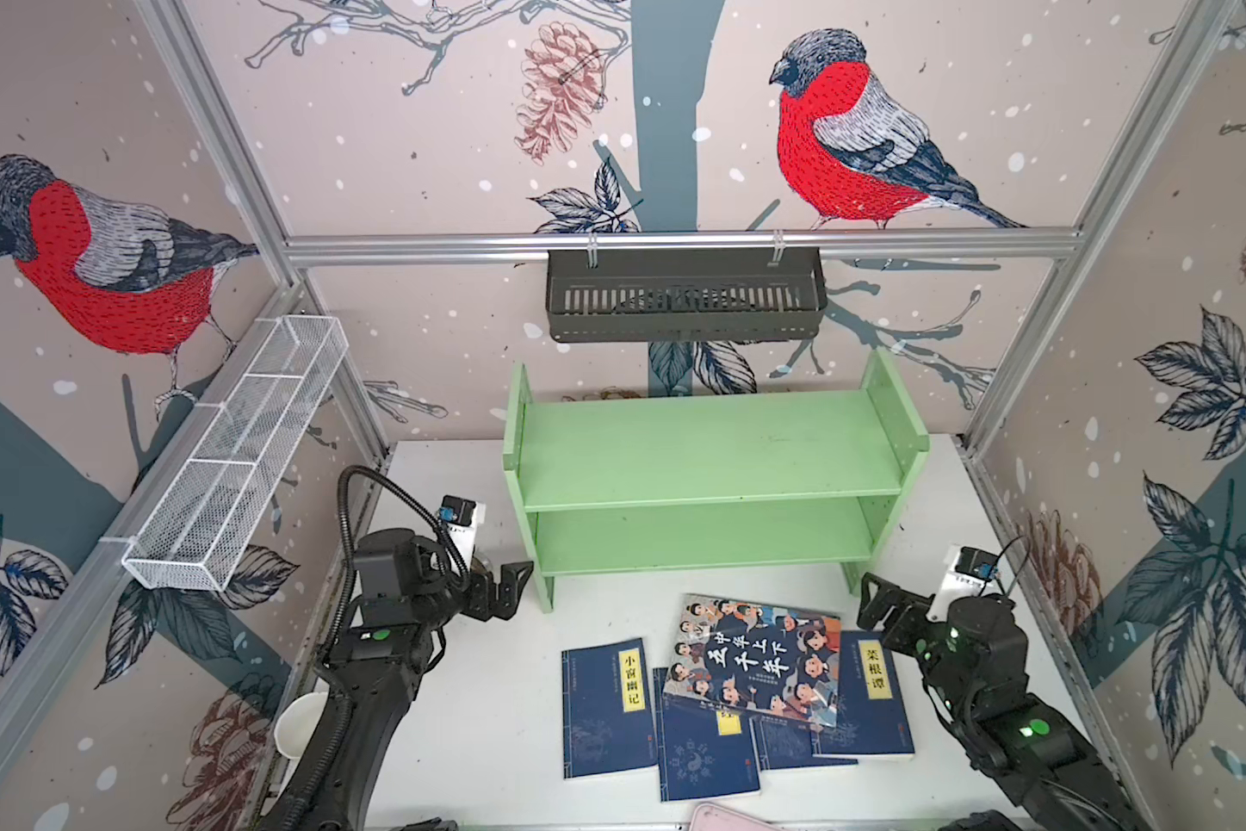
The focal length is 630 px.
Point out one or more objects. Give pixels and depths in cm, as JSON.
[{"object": "black hanging wire basket", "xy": [697, 294], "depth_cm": 107.4}]
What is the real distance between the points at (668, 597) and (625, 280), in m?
0.495
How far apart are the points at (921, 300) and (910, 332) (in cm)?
6.2
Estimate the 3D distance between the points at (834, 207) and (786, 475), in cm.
43.7
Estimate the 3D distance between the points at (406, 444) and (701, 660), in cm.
72.3
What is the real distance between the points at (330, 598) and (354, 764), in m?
0.676
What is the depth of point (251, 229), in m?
0.899
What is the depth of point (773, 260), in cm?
93.7
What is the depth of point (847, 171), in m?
0.891
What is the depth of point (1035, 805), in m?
0.535
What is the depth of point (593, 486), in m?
0.799
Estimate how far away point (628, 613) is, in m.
0.980
